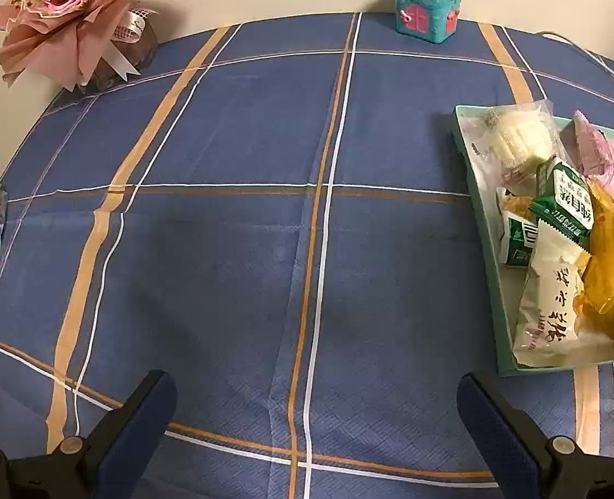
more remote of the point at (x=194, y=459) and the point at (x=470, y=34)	The point at (x=470, y=34)
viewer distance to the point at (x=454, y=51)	36.1 cm
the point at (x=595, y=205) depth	18.2 cm
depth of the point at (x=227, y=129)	33.6 cm
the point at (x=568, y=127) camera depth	25.0 cm
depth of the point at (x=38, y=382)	23.1 cm
